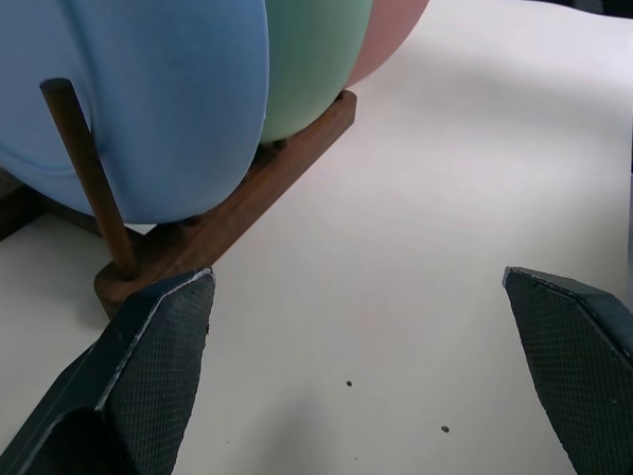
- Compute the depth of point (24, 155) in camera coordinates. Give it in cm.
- 15.4 cm.
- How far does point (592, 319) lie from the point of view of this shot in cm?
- 6.8 cm.
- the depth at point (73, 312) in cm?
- 17.5 cm.
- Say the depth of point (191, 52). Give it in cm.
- 10.5 cm.
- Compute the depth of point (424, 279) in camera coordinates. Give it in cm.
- 19.8 cm.
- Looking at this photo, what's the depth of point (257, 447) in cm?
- 13.9 cm.
